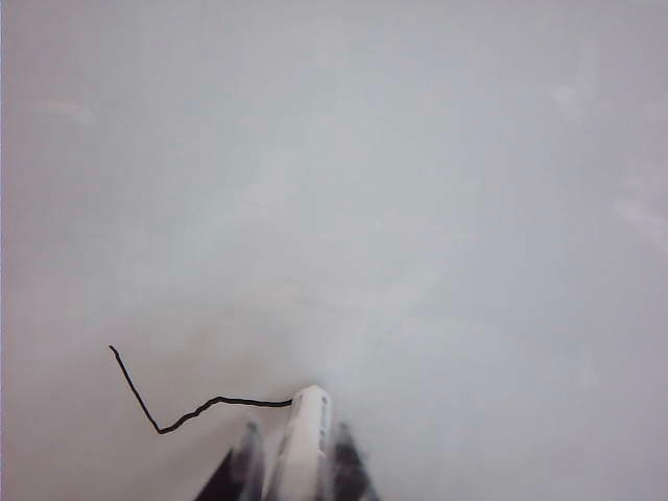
By my estimate, the spot at pixel column 333, row 353 is 19 cm from the camera.
Of the two, the spot at pixel column 526, row 367 and the spot at pixel column 267, row 335, the one nearest the camera is the spot at pixel column 526, row 367.
The Euclidean distance from the spot at pixel column 526, row 367 to the spot at pixel column 267, row 335 measures 10 cm.
Looking through the camera, the spot at pixel column 278, row 368 is about 20 cm away.
In the real scene, the spot at pixel column 555, row 420 and the spot at pixel column 333, row 353 are separated by 8 cm, point to point.
